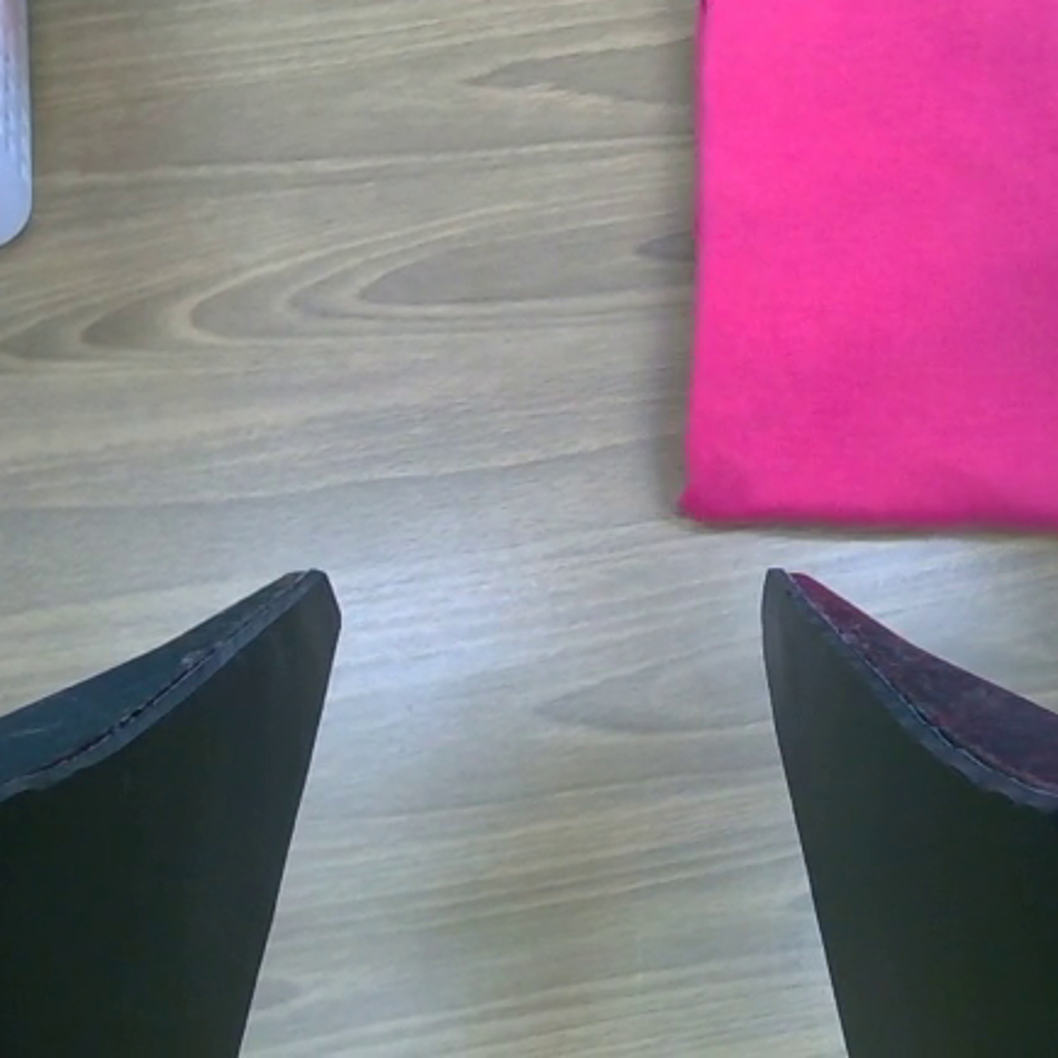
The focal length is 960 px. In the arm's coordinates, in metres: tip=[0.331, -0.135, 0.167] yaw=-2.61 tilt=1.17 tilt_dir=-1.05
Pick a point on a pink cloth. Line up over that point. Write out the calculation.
Pink cloth: pixel (1008, 186)
Going straight down, the gripper lands at: (555, 672)
Gap right in the picture: about 0.156 m
Gap up in the picture: about 0.162 m
Picture right, in the arm's axes = (cos(yaw), sin(yaw)) = (cos(-2.61), sin(-2.61)) = (-0.862, -0.507)
Picture up, in the arm's axes = (-sin(yaw), cos(yaw)) = (0.507, -0.862)
Move = gap right * picture right + gap up * picture up = 0.156 * (-0.862, -0.507) + 0.162 * (0.507, -0.862) = (-0.052, -0.219) m
New position = tip + move = (0.331, -0.135) + (-0.052, -0.219) = (0.279, -0.354) m
Distance to move = sqrt((-0.052)^2 + (-0.219)^2) = 0.225 m
Lined up to begin with (within 0.02 m)? 0.225 >= 0.02, so no
